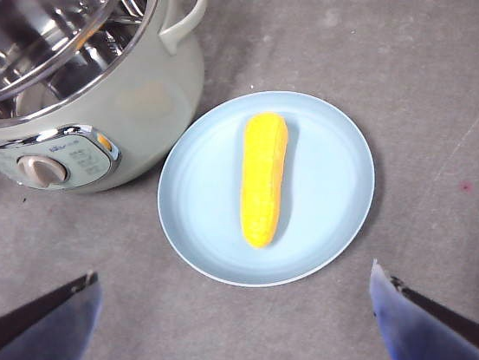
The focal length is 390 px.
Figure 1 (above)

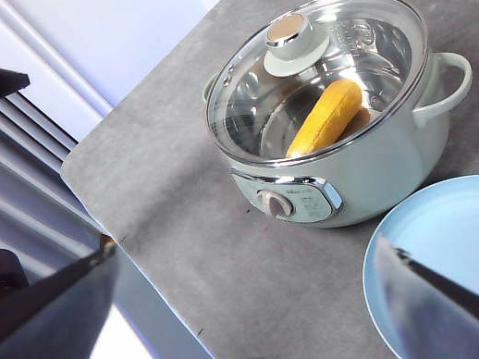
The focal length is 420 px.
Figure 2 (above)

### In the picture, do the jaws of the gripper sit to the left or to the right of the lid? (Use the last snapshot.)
left

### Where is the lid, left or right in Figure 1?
left

